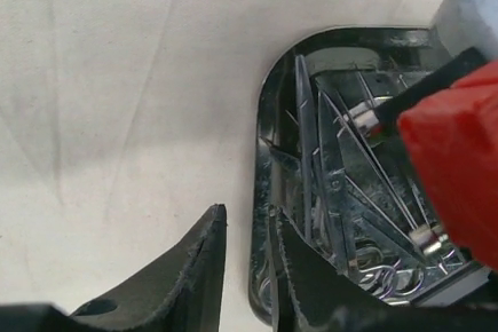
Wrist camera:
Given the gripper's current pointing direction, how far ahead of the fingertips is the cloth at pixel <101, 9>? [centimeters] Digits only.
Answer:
6.1
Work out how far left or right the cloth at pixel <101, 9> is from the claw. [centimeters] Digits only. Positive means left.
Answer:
5.3
